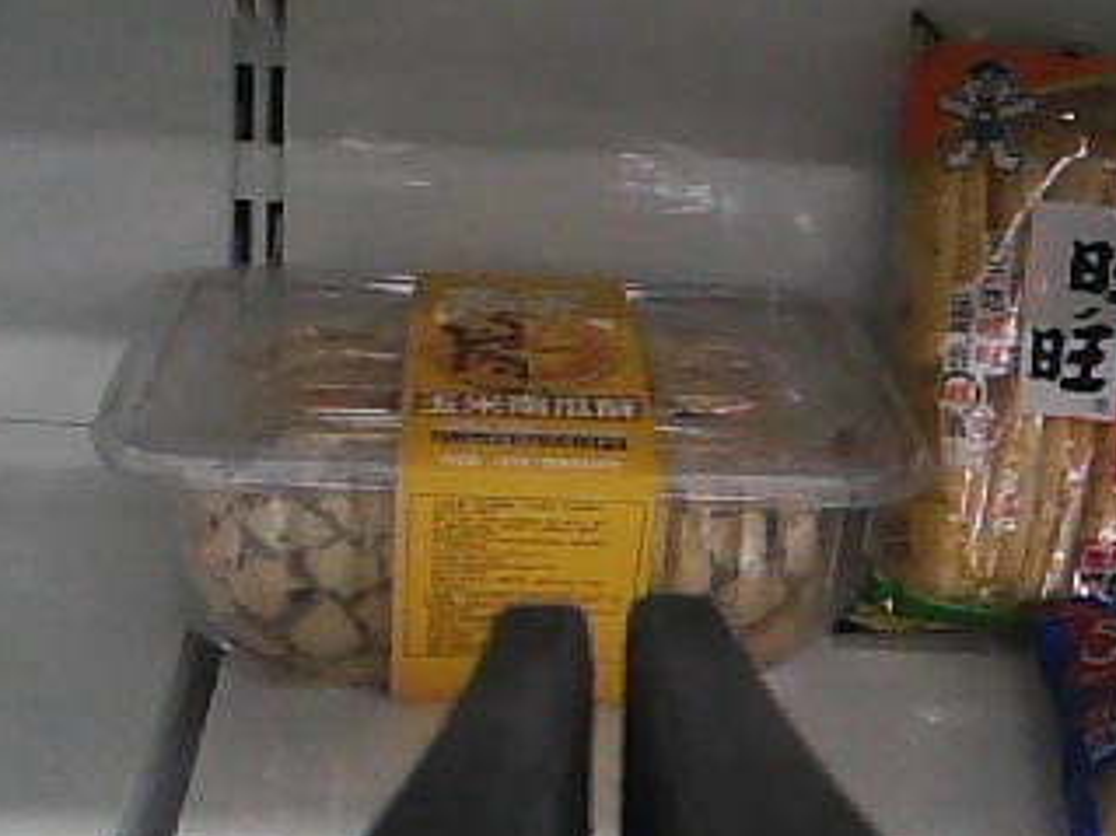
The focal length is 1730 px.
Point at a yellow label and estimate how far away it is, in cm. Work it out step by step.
Position in the image: (533, 456)
Edges: (398, 484), (657, 497)
Span in pixels = √((657 − 398)² + (497 − 484)²) = 259 px
Actual span ≈ 7.1 cm
Distance from the camera = focal length × actual span / span in pixels = 1730 × 7.1 / 259 = 47.4 cm
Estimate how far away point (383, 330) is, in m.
0.55
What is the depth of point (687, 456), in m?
0.48
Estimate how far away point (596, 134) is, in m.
0.60
